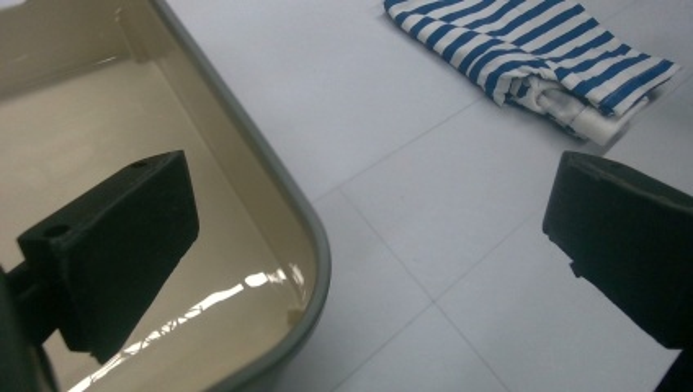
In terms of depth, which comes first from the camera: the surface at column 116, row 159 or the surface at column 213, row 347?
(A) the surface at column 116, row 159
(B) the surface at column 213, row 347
B
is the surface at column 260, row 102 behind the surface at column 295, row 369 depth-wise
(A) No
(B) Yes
B
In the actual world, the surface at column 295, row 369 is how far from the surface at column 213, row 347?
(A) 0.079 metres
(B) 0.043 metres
B
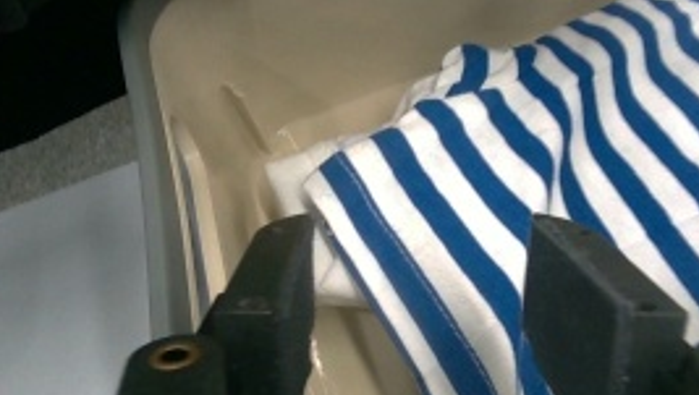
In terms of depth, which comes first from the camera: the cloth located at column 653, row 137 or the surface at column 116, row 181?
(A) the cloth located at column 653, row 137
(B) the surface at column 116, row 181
A
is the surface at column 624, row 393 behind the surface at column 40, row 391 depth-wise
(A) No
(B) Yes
A
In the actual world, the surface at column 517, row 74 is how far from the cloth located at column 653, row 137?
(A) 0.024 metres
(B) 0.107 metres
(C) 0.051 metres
C
